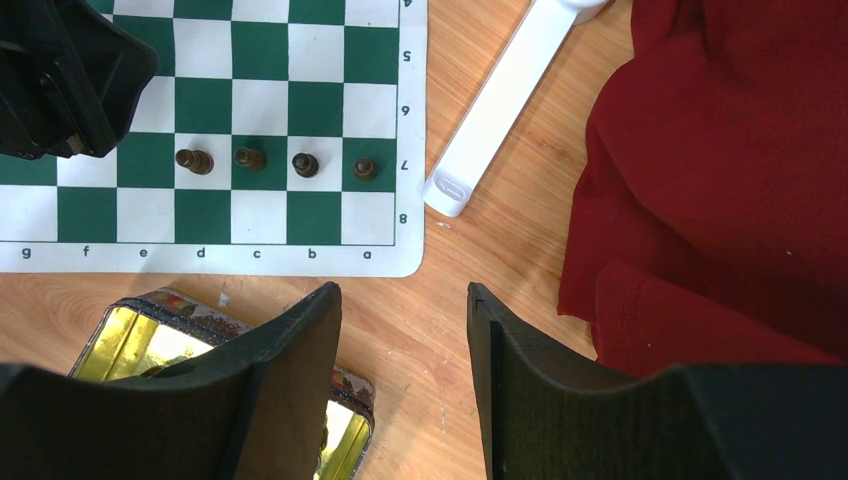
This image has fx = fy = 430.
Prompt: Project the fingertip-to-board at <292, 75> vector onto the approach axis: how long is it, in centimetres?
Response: 18.8cm

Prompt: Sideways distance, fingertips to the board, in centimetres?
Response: Left: 8.1cm

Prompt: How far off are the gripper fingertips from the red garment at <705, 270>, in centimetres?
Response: 19.3cm

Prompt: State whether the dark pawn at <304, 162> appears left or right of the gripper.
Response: Left

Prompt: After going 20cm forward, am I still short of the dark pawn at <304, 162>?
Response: No

